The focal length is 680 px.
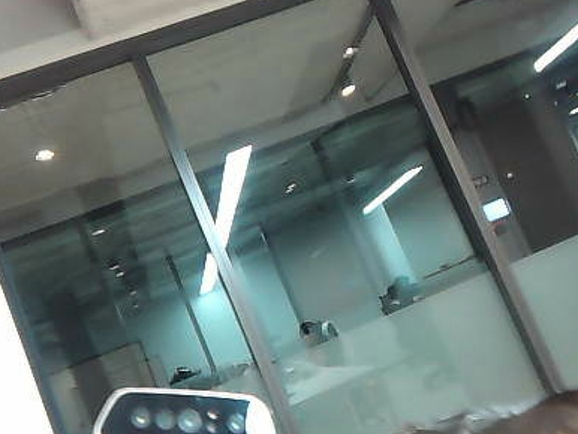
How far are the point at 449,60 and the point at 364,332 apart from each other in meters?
1.403

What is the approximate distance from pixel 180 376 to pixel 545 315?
1.691 m

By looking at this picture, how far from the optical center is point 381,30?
321.7cm

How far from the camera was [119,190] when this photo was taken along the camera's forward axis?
344.7cm

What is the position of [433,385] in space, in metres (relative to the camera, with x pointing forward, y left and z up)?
(2.765, -0.591, -0.689)

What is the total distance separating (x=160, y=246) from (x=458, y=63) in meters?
1.693

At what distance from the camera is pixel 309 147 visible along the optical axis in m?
3.370

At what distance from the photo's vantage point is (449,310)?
2859mm

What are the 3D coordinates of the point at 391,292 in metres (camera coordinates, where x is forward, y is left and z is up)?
(3.158, -0.476, -0.352)

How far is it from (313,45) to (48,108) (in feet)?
3.996

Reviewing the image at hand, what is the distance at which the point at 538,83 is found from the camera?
336.1 centimetres

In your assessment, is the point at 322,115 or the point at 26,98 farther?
the point at 322,115

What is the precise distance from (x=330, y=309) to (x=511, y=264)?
2.675ft

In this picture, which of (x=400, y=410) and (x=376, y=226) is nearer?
(x=400, y=410)

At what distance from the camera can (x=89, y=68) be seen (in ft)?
9.151

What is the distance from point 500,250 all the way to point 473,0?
1282 mm

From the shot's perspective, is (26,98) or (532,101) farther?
(532,101)

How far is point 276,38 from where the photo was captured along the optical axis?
307.1 centimetres

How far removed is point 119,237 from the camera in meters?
3.402

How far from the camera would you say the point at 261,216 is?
10.644 feet

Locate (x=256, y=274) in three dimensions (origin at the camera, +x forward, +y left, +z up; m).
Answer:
(3.138, 0.149, -0.267)
